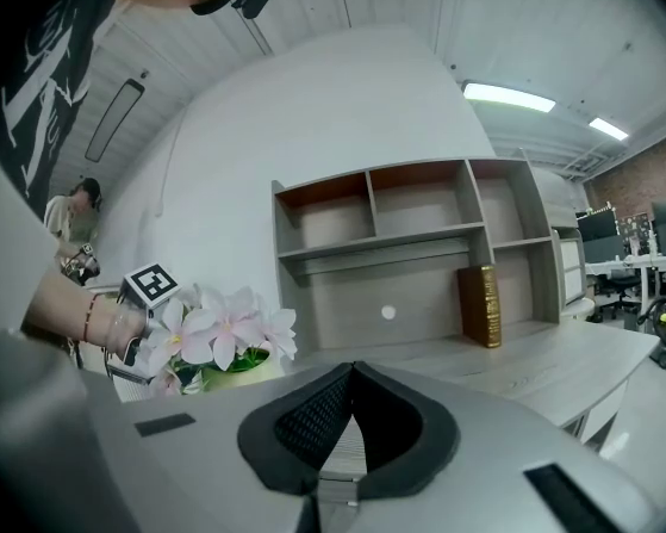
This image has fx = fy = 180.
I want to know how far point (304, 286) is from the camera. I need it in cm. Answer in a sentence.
Point (304, 286) appears at a camera distance of 68.1 cm.
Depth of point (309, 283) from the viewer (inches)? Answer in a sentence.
In camera coordinates, point (309, 283) has a depth of 27.1 in.
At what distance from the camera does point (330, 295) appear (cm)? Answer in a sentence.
Along the camera's viewing axis, point (330, 295) is 67.3 cm out.
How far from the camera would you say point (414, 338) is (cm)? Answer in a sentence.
Point (414, 338) appears at a camera distance of 59.6 cm.
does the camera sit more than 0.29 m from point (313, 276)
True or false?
true
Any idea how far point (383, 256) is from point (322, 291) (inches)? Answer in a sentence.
The distance of point (383, 256) from point (322, 291) is about 10.3 in.
